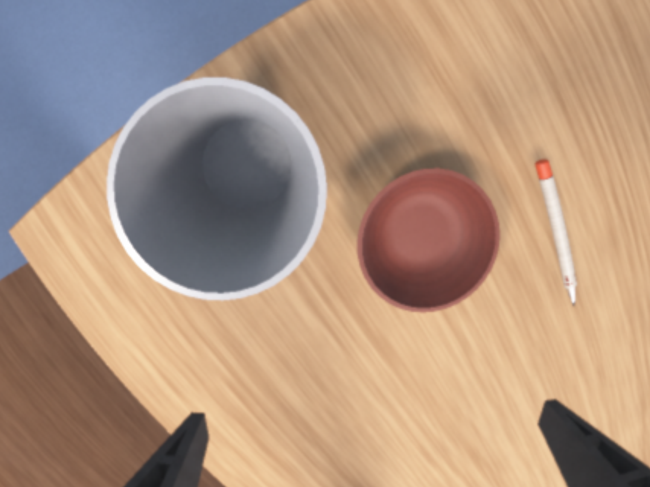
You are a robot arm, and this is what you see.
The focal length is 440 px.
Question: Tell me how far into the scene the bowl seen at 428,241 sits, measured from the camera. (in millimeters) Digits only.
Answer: 286

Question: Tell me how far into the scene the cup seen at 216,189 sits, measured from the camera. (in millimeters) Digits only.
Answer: 270

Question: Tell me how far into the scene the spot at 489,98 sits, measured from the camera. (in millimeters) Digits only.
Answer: 265

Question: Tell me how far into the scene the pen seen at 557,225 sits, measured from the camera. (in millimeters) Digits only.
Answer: 282

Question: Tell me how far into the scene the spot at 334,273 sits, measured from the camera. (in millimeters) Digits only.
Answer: 294

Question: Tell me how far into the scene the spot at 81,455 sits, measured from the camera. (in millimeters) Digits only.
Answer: 488

